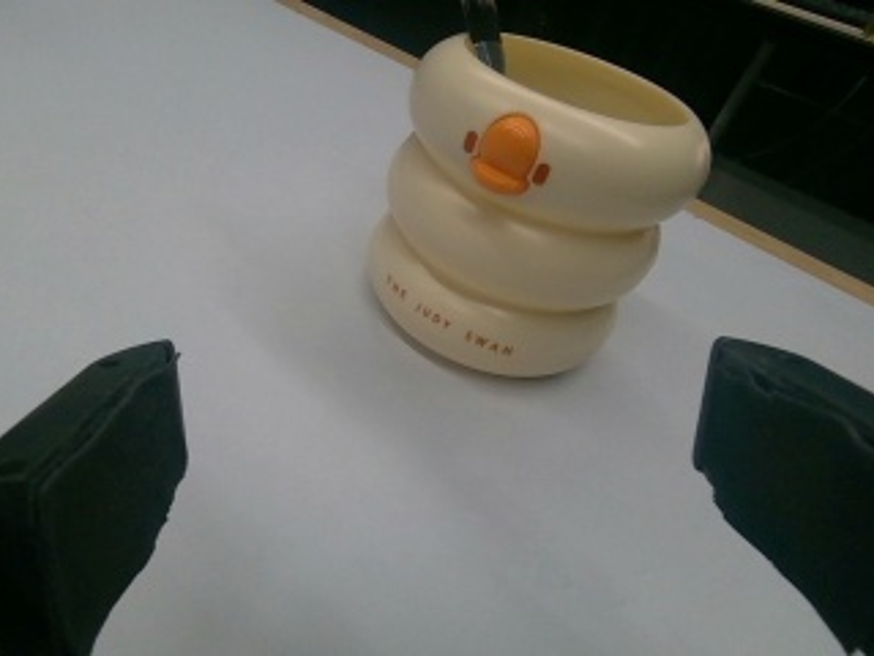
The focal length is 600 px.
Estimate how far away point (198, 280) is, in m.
0.227
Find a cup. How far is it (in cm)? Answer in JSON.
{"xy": [550, 159], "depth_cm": 16.5}
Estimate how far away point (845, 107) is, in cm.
140.7
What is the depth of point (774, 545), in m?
0.077
